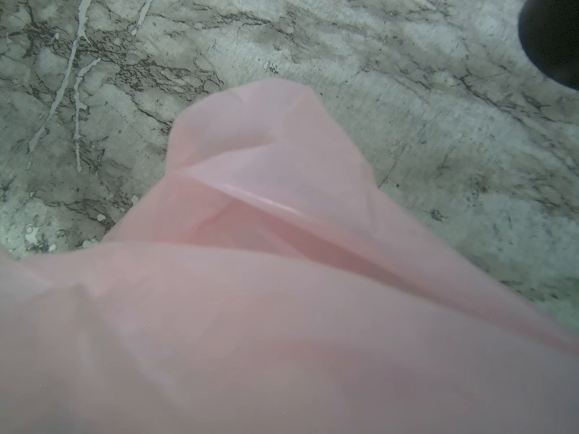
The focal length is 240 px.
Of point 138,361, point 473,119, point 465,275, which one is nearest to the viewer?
point 138,361

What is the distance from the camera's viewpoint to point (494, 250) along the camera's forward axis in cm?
15.4

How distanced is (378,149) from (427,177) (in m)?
0.034

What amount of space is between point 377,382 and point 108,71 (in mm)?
258

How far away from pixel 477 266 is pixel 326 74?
5.77 inches

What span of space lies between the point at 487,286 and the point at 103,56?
0.294 m

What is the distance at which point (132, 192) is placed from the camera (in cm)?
15.3

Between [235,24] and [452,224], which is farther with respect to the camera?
[235,24]

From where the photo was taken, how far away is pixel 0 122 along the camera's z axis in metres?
0.159

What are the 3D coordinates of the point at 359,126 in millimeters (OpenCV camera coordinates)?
(46, -57, 166)

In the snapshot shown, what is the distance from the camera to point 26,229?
0.482 feet

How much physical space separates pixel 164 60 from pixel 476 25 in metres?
0.225

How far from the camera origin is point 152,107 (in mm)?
164

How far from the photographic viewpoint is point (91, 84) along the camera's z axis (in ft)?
0.544

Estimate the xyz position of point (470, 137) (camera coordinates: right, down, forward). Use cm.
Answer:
(11.5, -4.8, 16.6)

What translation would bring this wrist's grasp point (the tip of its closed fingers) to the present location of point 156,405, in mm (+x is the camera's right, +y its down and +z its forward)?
(-57, 38, 19)

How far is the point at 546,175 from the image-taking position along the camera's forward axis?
16.3 cm

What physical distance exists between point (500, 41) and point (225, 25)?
19.5 centimetres

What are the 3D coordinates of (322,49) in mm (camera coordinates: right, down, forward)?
(23, -113, 175)

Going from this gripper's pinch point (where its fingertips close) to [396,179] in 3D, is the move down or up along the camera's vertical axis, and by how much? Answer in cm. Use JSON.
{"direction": "up", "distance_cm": 7.0}

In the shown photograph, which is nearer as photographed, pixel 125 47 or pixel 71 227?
pixel 71 227

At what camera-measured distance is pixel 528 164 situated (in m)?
0.164

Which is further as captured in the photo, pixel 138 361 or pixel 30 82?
pixel 30 82

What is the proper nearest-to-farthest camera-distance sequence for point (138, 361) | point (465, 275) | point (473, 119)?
point (138, 361) → point (465, 275) → point (473, 119)

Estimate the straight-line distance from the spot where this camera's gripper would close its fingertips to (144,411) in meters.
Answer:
0.046

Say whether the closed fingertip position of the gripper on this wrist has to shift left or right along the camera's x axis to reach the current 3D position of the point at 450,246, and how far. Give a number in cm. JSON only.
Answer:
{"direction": "right", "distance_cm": 10.2}

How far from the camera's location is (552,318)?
14.7 centimetres
